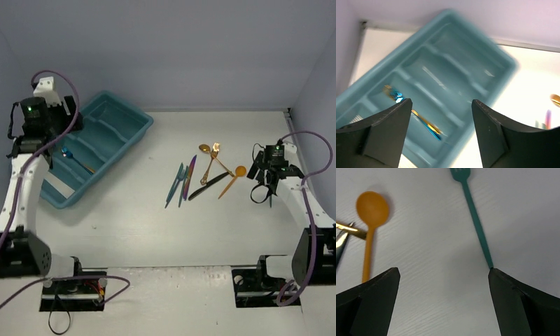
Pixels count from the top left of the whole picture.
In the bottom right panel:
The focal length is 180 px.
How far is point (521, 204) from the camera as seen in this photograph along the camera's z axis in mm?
225

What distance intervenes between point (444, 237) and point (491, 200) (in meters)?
0.075

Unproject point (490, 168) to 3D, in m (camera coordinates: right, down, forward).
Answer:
(0.052, -0.102, 0.217)

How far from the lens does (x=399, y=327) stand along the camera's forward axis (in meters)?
0.256

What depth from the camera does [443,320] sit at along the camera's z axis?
253 mm

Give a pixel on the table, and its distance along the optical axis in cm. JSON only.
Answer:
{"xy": [430, 242], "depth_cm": 23.4}

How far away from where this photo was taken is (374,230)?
0.232 meters

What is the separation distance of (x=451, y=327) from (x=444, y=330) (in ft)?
0.038

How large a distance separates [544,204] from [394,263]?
207mm

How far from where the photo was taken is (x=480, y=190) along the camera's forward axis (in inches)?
8.74

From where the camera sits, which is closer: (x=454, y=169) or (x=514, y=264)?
(x=454, y=169)

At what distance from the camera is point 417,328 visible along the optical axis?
0.256 m

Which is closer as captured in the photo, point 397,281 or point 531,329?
point 531,329

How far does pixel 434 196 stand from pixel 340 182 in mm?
122

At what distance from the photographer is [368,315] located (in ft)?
0.299

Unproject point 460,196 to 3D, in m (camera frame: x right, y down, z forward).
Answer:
(0.015, -0.070, 0.224)

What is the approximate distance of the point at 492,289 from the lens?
0.137 metres

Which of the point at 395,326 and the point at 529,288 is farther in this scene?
the point at 395,326
